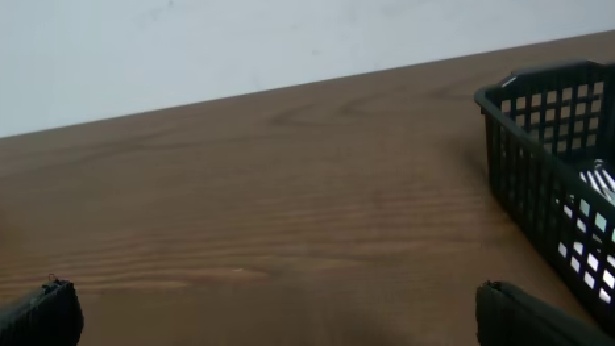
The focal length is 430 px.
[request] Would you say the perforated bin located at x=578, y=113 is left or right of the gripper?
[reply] Right.
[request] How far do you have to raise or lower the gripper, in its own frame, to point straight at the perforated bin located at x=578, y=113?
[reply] Down by 0.053 m.
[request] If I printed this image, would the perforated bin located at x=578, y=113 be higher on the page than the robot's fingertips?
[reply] Yes.
